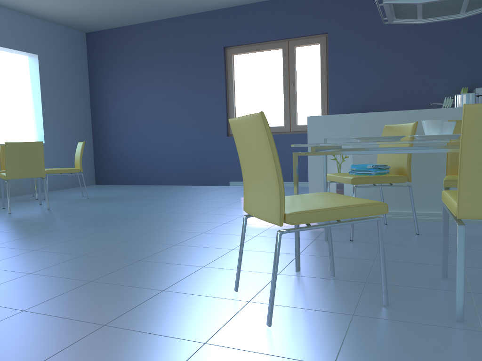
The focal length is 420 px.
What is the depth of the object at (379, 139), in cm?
183.3
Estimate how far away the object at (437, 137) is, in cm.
186.3
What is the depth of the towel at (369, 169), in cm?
267.6
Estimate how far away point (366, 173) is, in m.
2.67
